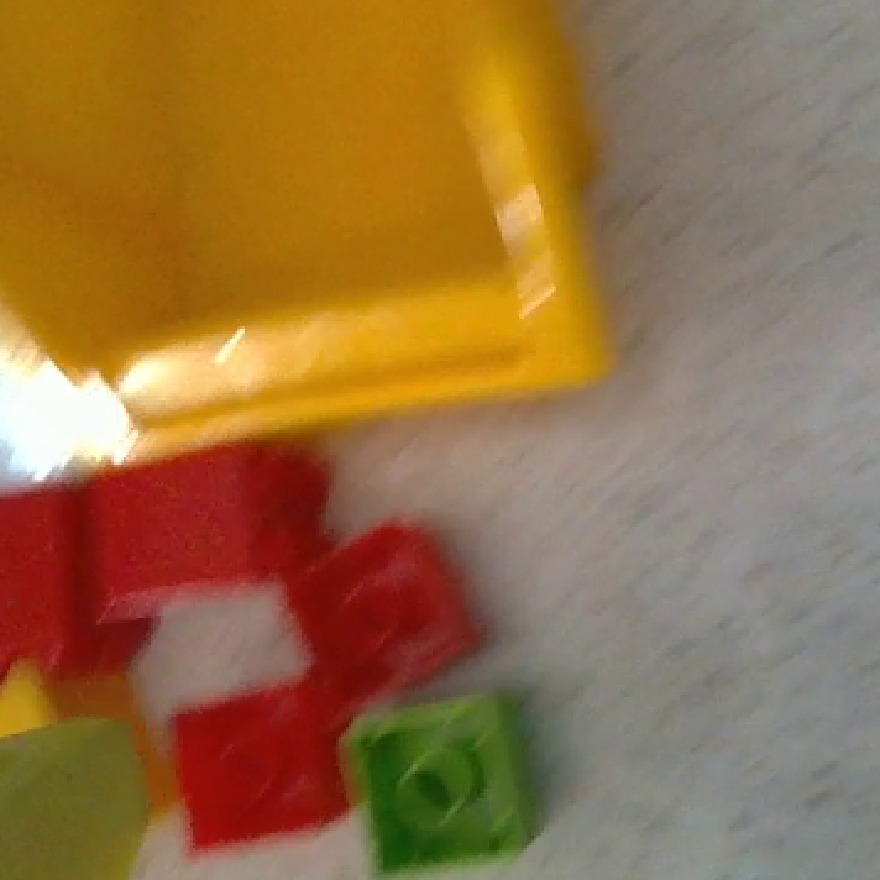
The real-world width of the small red studded plastic brick at (253, 755) is close to 4cm.
Comparing how far the yellow bin at (243, 164) and the small red studded plastic brick at (253, 755) are from the camera, the farther is the yellow bin.
The green brick at (441, 779) has a depth from the camera of 20cm.
